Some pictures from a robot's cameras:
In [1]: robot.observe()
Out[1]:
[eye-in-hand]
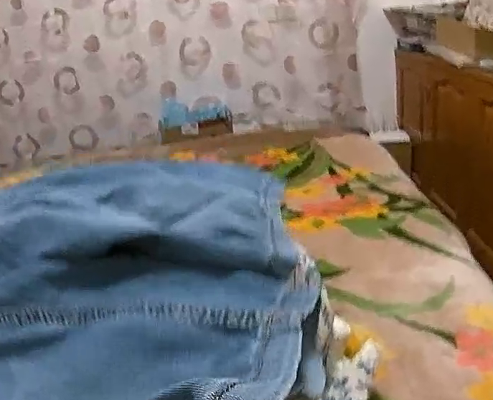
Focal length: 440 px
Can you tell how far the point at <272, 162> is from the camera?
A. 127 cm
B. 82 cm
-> A
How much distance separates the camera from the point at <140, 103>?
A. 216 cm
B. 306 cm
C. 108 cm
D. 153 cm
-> A
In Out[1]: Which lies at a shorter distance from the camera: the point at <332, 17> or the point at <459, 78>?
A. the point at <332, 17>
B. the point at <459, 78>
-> B
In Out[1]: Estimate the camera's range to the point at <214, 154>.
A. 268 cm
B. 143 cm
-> B
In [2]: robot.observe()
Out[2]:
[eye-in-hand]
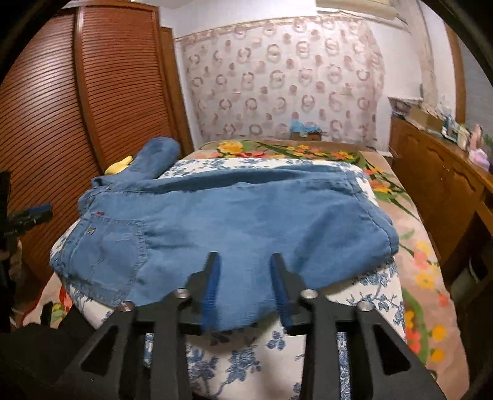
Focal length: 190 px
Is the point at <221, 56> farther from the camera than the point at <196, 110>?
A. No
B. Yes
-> A
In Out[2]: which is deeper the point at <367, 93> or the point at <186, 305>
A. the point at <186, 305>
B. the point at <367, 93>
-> B
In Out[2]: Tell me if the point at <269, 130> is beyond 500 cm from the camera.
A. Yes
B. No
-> B
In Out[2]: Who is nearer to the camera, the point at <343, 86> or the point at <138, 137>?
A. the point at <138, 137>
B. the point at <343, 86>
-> A
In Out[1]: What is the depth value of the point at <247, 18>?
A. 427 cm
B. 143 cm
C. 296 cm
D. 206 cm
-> D
